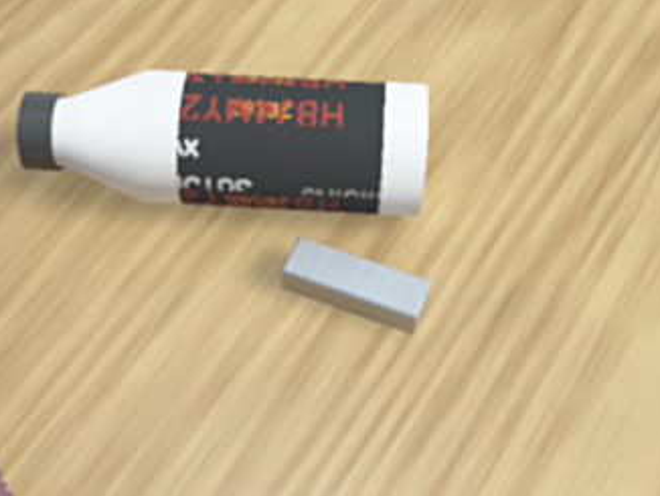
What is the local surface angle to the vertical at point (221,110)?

roughly 77 degrees

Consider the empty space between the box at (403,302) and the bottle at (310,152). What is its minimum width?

roughly 1.1 centimetres

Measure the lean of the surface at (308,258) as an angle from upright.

roughly 90 degrees

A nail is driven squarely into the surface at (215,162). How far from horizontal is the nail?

roughly 31 degrees

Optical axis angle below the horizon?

roughly 56 degrees

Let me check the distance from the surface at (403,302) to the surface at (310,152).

roughly 6.3 centimetres

